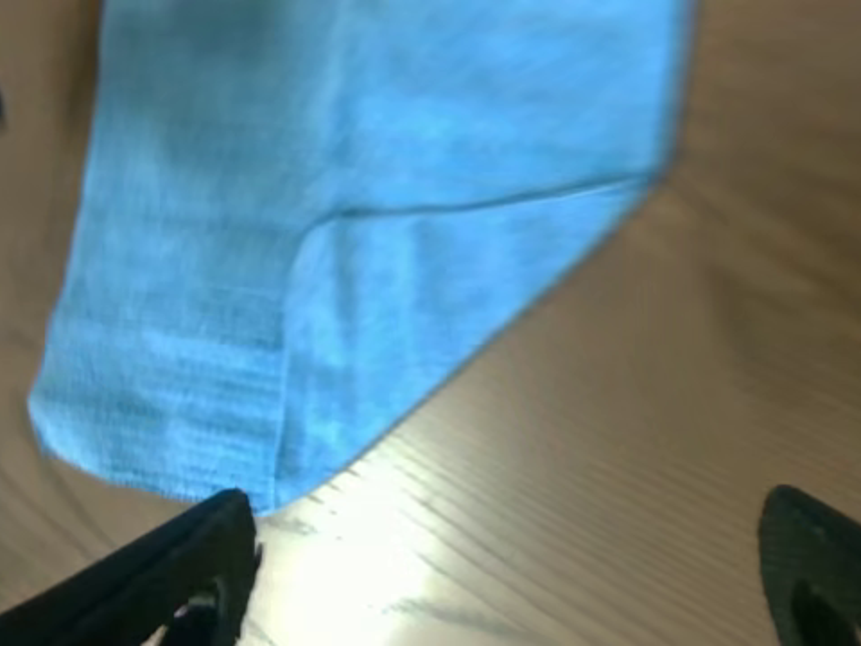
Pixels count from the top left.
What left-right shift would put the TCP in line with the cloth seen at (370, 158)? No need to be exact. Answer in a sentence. With respect to the gripper tips, the lateral displacement of the cloth is 62 mm to the left.
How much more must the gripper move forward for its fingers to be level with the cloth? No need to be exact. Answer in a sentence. The forward offset of the cloth from the gripper's fingertips along the approach axis is 209 mm.
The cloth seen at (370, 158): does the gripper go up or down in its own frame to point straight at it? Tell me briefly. Go up.
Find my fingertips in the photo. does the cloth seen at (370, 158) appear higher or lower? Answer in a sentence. The cloth seen at (370, 158) is higher in the photo.
